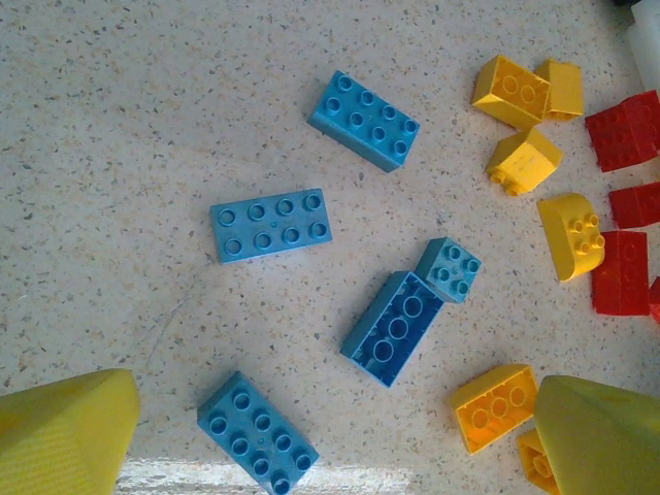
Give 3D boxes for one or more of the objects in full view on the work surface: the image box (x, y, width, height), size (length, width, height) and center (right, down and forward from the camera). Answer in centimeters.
blue toy brick: [341, 271, 102, 116], [6.4, 3.7, 2.4], [3.7, 4.7, 24.8] cm
blue toy brick: [308, 71, 112, 101], [6.3, 3.4, 2.4], [2.1, -7.6, 25.0] cm
blue toy brick: [415, 237, 67, 66], [3.5, 3.4, 2.4], [7.4, 1.5, 26.2] cm
yellow toy brick: [486, 128, 77, 68], [3.6, 3.5, 3.2], [13.3, -5.8, 28.1] cm
yellow toy brick: [472, 55, 78, 74], [5.2, 3.6, 2.3], [12.7, -10.9, 28.8] cm
yellow toy brick: [537, 193, 68, 89], [6.1, 3.3, 2.3], [18.0, -0.9, 29.8] cm

